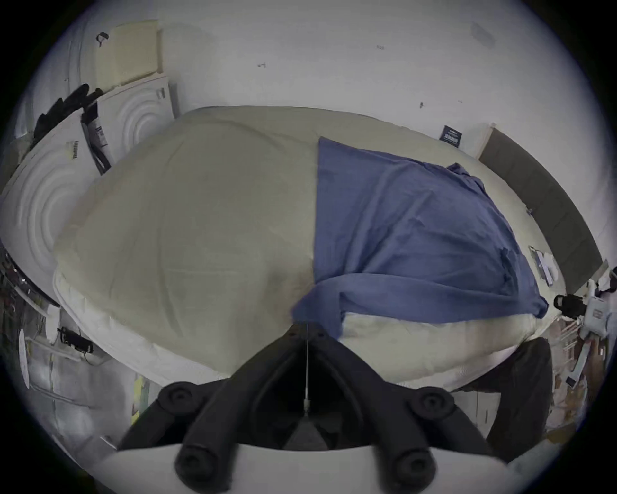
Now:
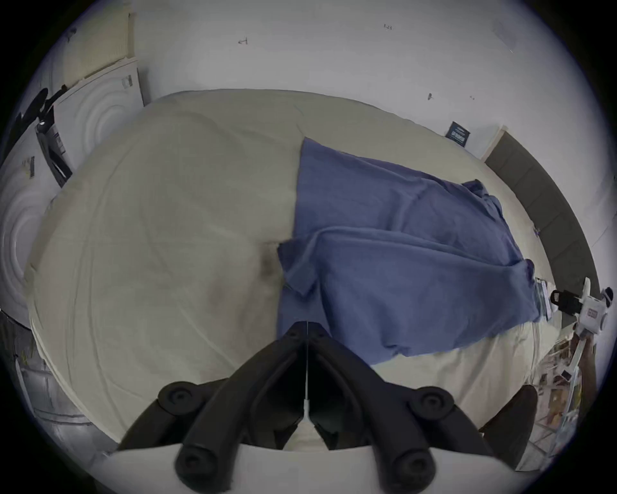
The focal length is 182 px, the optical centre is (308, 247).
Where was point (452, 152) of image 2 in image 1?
[444, 150]
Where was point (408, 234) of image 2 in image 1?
[392, 186]
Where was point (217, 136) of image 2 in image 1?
[258, 135]
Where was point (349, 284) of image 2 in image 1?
[354, 202]
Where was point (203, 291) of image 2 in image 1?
[265, 204]
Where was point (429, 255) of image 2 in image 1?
[408, 196]
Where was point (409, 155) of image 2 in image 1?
[399, 149]
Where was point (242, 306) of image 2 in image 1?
[290, 210]
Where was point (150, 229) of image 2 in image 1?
[221, 179]
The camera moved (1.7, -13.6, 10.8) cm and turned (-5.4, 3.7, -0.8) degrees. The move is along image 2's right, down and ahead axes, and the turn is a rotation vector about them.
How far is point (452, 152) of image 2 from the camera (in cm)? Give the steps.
In image 1: (444, 150)
Lens distortion: too large to triangulate
Depth by eye: about 56.3 cm
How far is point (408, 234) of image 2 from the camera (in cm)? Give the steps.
In image 1: (392, 186)
Lens distortion: too large to triangulate
Depth by eye: about 22.3 cm
